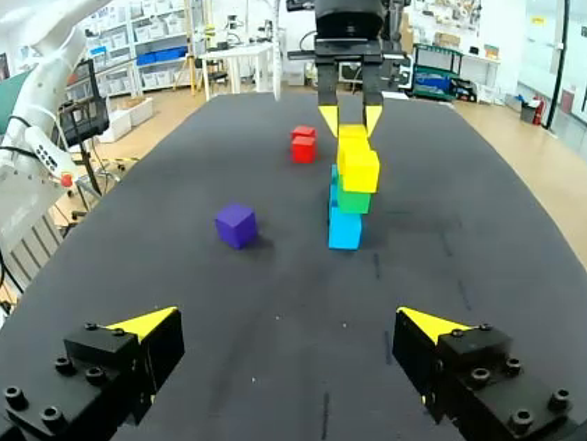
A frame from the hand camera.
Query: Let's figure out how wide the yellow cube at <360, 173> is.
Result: around 3.5 cm
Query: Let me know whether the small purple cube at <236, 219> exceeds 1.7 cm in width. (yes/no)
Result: yes
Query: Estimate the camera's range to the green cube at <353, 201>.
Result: around 27.1 cm
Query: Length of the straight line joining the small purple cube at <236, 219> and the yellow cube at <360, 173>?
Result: around 12.6 cm
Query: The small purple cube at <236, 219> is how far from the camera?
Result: around 28.4 cm
